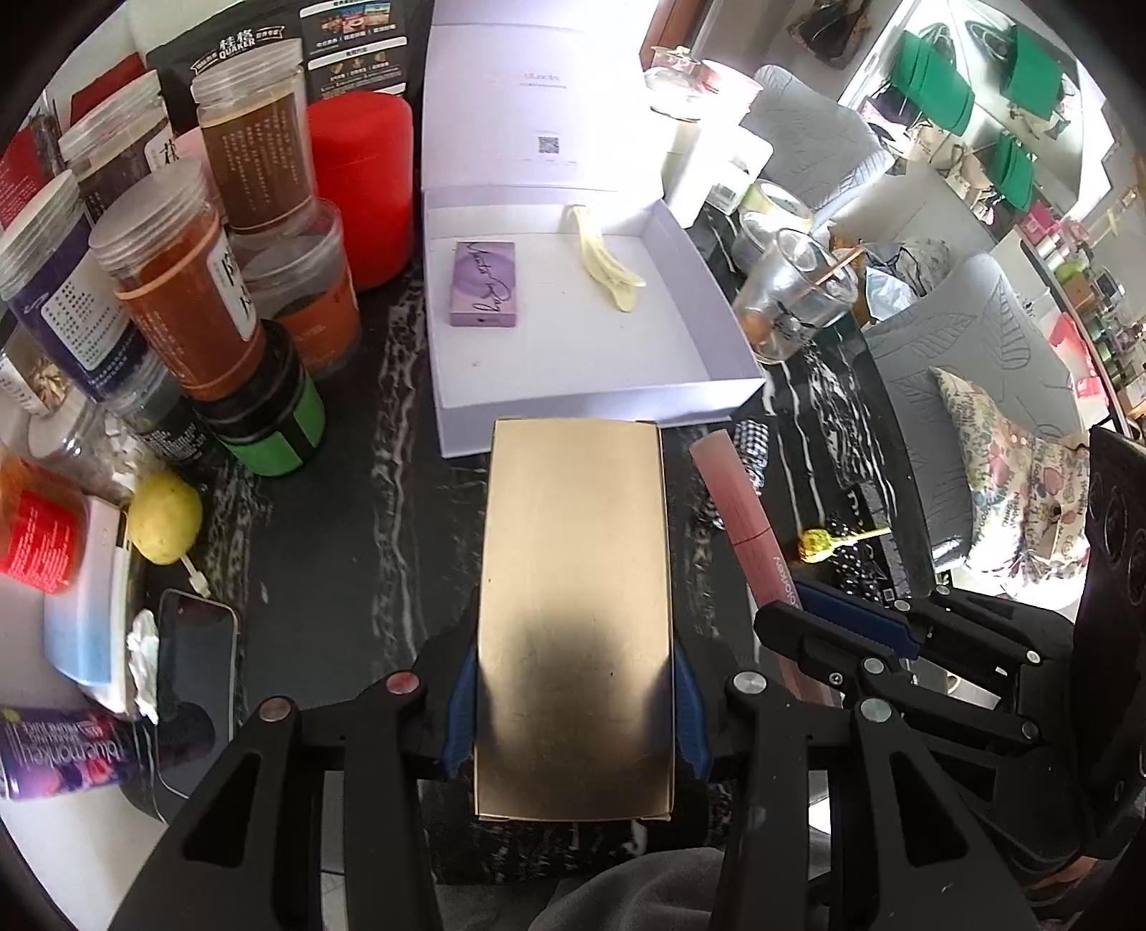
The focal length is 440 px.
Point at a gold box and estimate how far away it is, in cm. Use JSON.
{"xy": [574, 619], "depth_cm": 9.5}
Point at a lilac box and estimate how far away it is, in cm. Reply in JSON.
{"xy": [483, 298], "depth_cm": 30.9}
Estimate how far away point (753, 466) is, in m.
0.294
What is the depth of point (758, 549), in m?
0.146
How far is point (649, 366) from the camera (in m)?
0.339
